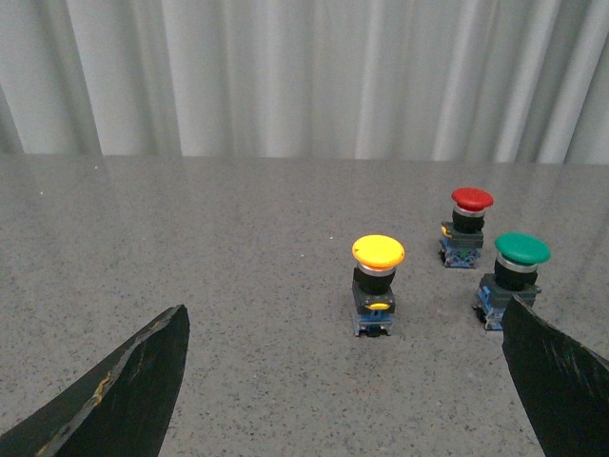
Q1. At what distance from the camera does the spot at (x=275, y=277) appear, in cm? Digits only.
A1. 37.3

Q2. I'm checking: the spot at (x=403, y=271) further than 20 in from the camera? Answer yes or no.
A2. no

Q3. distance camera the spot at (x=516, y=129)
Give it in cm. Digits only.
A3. 66.5

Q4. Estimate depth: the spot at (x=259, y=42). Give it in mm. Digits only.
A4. 613

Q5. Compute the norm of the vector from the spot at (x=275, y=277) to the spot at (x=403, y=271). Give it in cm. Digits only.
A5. 13.0

